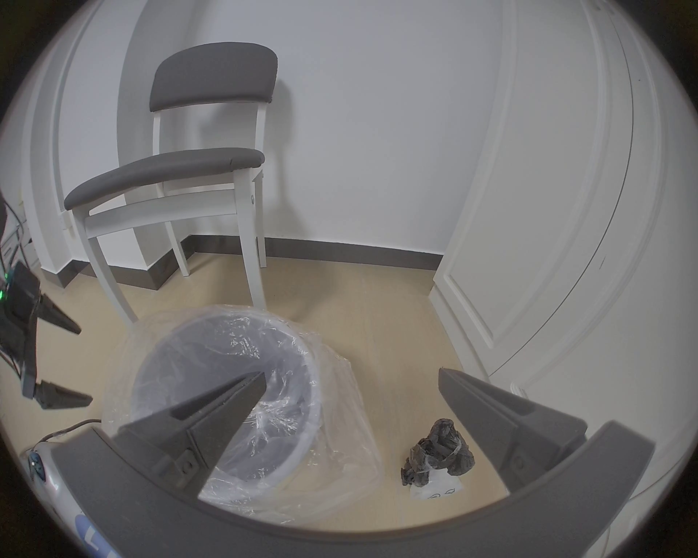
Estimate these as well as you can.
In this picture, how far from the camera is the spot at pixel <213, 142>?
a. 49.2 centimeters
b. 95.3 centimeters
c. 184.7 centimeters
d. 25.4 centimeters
a
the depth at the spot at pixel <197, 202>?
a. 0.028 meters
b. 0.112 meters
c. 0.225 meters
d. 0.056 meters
c
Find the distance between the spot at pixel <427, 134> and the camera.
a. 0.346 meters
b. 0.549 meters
b
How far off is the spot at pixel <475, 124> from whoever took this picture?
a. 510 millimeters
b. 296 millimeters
a
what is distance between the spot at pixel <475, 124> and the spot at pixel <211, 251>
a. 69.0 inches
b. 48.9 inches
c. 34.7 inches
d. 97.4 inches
b
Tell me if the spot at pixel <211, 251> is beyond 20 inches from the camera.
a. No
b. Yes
b
